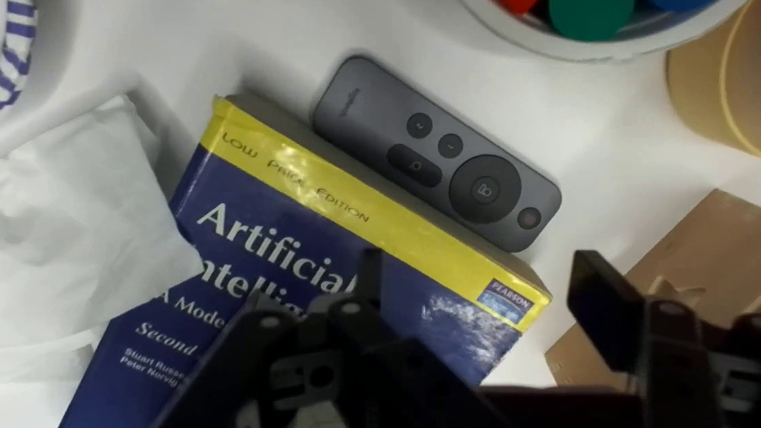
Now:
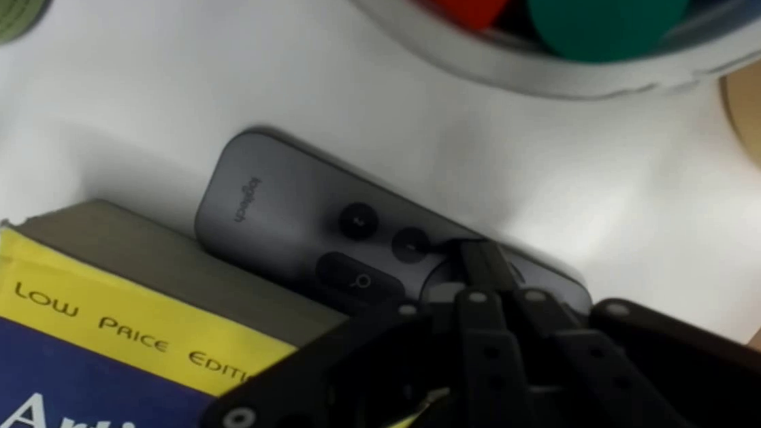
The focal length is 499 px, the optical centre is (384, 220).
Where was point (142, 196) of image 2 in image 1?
[278, 92]
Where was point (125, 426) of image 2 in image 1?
[271, 230]
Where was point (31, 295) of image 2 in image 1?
[231, 141]
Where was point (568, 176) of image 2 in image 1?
[559, 112]
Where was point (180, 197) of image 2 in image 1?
[300, 94]
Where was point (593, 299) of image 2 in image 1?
[563, 199]
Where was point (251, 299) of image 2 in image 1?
[350, 165]
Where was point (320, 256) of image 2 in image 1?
[391, 145]
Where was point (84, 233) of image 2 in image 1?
[256, 109]
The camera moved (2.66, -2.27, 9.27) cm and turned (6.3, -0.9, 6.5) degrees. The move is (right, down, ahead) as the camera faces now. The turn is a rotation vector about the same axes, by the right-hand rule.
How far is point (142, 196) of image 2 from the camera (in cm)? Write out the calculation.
In image 1: (278, 92)
Lens distortion: small
Without the rotation = (278, 92) rotated by (-6.3, 0.9, -6.5) degrees = (278, 161)
Parallax in x = 278 - 142 = 136 px
Pixels from centre = 278 - 384 = -106 px
Depth = (focal length * move right - pixels from centre * move ahead) / parallax = (499 * 2.66 - (-106) * 9.27) / 136 = (1327.34 - (-982.62)) / 136 = 2309.96 / 136 = 17.0 cm
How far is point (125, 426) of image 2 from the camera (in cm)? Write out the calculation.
In image 1: (271, 230)
Lens distortion: small
Without the rotation = (271, 230) rotated by (-6.3, 0.9, -6.5) degrees = (283, 297)
Parallax in x = 283 - 125 = 158 px
Pixels from centre = 283 - 384 = -101 px
Depth = (focal length * move right - pixels from centre * move ahead) / parallax = (499 * 2.66 - (-101) * 9.27) / 158 = (1327.34 - (-936.27)) / 158 = 2263.61 / 158 = 14.3 cm
